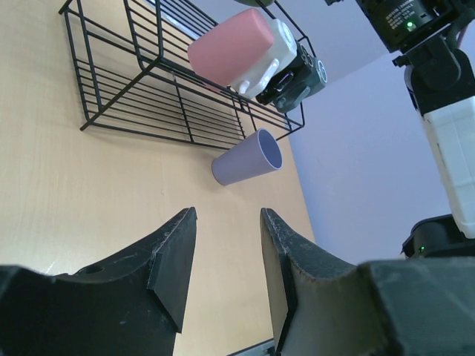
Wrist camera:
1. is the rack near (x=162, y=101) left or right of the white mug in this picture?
left
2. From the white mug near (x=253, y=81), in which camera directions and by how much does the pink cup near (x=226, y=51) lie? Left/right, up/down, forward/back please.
3.9 cm left, 1.5 cm up, 7.4 cm back
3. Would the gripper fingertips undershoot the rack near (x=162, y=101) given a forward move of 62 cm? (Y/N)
N
